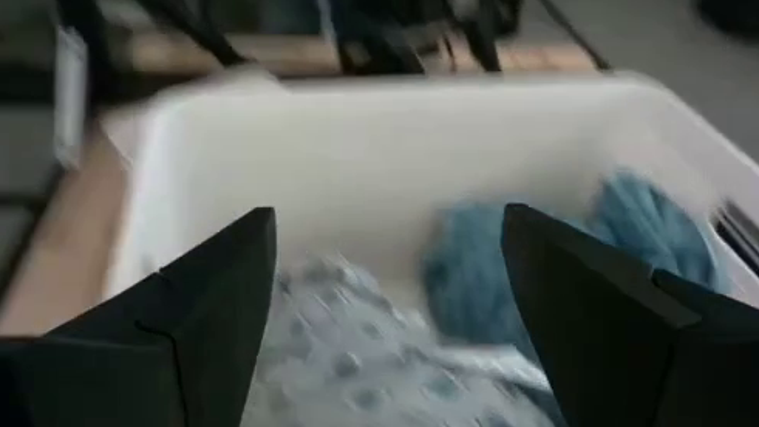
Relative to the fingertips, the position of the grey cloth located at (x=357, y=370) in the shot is lower.
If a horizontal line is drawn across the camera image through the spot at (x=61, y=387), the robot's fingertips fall above it.
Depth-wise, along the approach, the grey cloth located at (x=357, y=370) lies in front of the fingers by 133 millimetres.
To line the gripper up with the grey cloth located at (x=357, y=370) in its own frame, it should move 9 millimetres left and 165 millimetres down.
